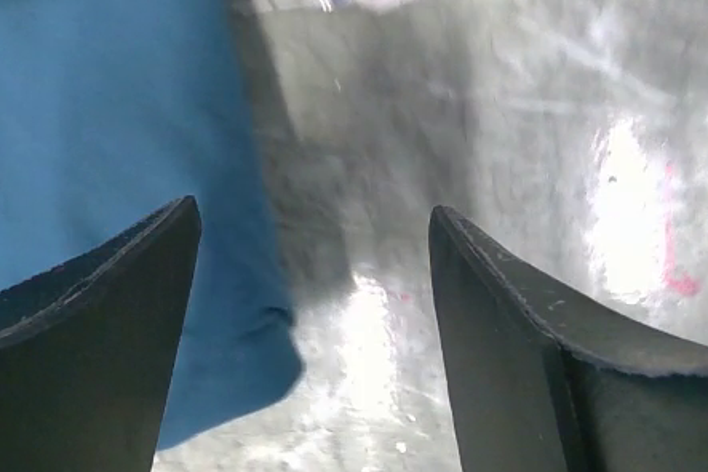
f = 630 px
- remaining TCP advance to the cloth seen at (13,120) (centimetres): 6
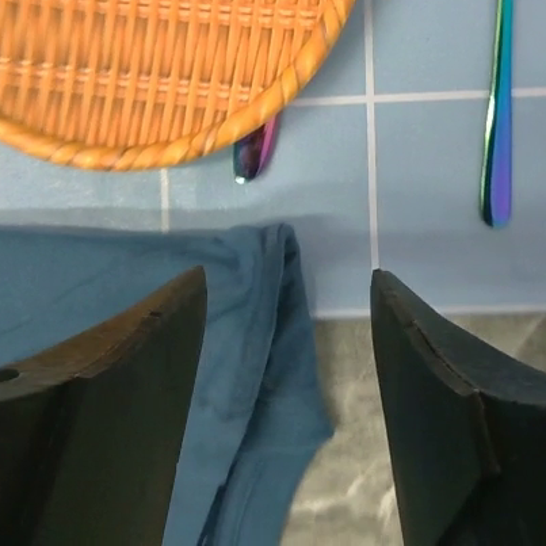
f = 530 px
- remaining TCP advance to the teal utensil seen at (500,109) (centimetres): 8
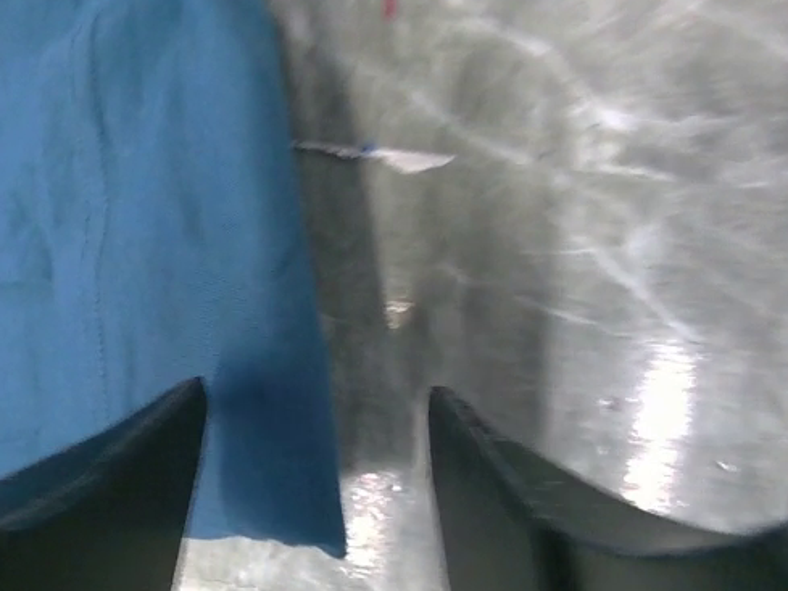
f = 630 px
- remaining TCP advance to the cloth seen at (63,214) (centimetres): 8
